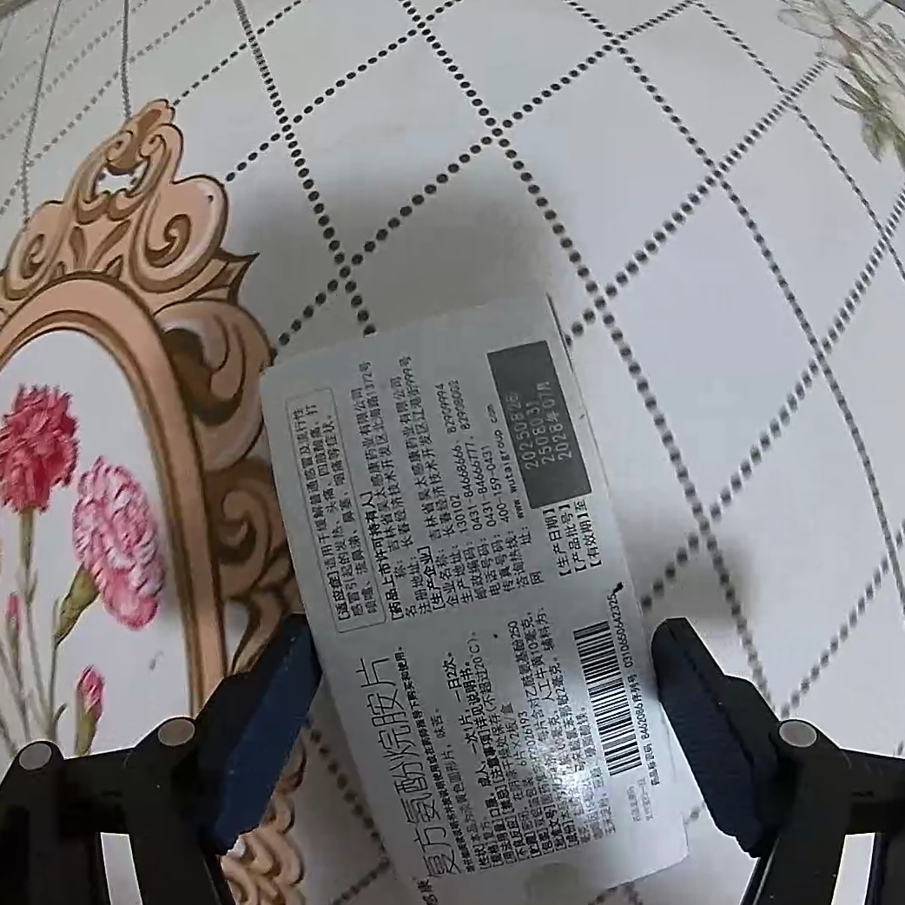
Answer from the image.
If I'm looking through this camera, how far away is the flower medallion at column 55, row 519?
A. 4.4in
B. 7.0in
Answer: A
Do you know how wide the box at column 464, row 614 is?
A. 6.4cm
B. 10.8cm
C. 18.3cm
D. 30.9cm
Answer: A
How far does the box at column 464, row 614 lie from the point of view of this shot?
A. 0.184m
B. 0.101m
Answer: B
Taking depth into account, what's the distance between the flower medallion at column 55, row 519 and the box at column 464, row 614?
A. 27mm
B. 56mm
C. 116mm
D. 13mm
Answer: C
